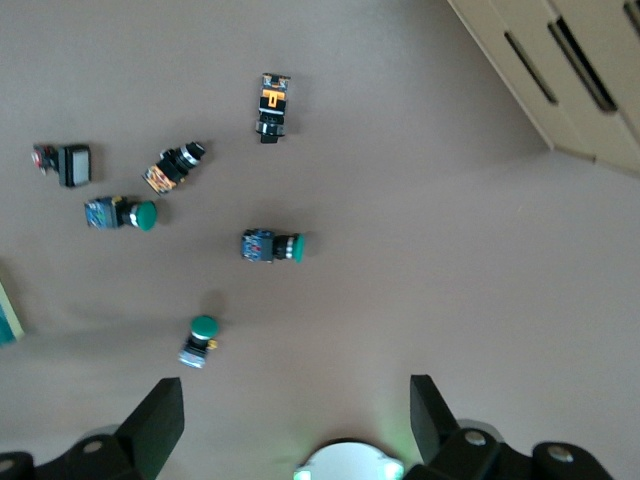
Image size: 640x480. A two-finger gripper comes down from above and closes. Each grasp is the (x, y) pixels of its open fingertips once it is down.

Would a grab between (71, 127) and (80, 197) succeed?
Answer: Yes

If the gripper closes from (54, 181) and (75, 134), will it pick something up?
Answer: Yes

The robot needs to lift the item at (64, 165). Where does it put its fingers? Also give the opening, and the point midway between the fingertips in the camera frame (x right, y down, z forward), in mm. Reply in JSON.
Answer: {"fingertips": [[50, 134], [82, 194]], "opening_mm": 78, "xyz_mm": [-320, -96, 480]}

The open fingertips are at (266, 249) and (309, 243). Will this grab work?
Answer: No

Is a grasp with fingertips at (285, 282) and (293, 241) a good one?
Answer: No

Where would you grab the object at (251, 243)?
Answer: [[272, 223], [274, 264]]

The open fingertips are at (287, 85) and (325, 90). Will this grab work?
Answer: No

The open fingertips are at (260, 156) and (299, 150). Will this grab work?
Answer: No

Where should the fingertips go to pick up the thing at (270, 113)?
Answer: [[252, 106], [295, 112]]

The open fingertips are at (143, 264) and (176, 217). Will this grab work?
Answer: No

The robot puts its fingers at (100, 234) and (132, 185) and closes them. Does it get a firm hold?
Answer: Yes

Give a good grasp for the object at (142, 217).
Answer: [[123, 188], [127, 230]]

